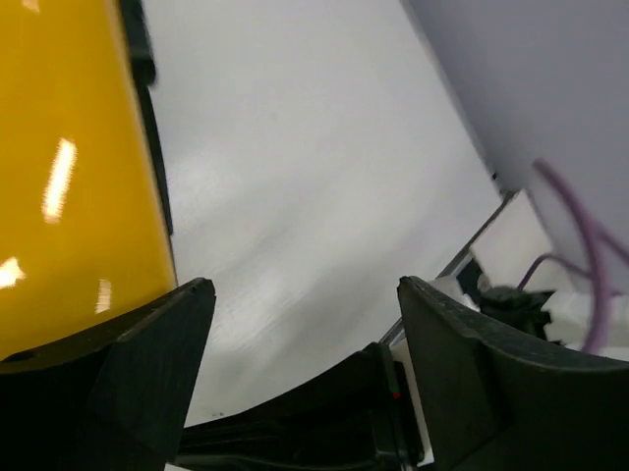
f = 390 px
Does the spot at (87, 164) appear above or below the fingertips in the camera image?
above

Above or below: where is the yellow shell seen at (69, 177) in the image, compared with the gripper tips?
above

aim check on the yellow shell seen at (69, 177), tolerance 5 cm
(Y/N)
N

